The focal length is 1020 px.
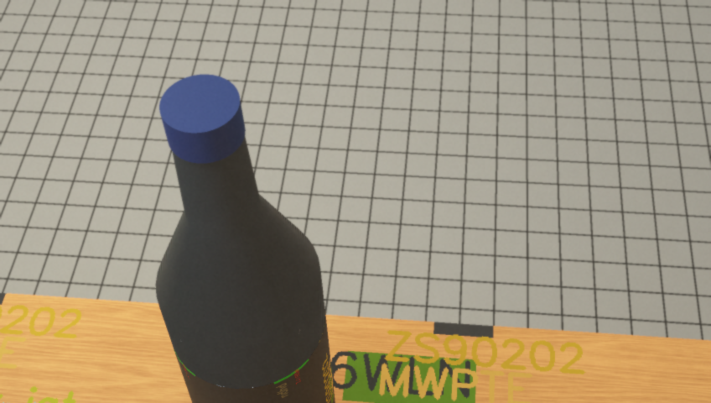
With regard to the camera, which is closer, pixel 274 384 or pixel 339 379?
pixel 274 384

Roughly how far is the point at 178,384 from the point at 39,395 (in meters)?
0.087

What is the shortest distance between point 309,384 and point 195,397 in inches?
2.28

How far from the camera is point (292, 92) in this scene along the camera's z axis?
1811mm

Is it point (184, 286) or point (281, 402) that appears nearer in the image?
point (184, 286)

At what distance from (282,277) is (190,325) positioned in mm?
46

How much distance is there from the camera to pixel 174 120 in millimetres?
373

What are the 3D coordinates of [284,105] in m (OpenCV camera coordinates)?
(-0.125, -0.169, 1.793)

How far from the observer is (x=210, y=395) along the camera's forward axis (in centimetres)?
48.7

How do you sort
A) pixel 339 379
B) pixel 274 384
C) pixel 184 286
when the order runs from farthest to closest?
pixel 339 379 → pixel 274 384 → pixel 184 286

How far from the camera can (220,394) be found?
481 millimetres

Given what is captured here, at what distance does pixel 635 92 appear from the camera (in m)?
1.782

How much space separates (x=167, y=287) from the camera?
450 mm

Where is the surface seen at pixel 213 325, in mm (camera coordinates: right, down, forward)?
(-61, 53, 440)

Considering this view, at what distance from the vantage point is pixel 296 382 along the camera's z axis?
48.6 centimetres

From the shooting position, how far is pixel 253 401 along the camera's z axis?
0.484m

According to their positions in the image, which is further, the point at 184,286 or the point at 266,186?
the point at 266,186

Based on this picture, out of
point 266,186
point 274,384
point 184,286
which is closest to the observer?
point 184,286

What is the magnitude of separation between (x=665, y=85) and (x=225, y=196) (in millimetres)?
1527

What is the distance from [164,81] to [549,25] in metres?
0.716

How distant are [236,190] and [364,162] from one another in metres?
1.307

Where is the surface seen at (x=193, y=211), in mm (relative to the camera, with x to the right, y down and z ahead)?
(-65, 4, 410)

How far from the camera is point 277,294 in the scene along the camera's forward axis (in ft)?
1.444
